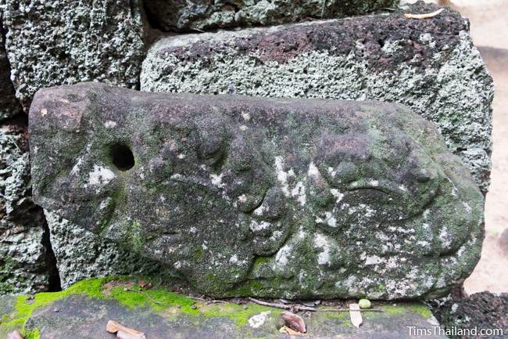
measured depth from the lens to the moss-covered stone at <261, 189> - 1.14m
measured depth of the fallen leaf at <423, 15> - 1.33m
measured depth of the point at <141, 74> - 1.33m
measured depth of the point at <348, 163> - 1.13m
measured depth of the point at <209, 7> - 1.35m
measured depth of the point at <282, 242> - 1.15m
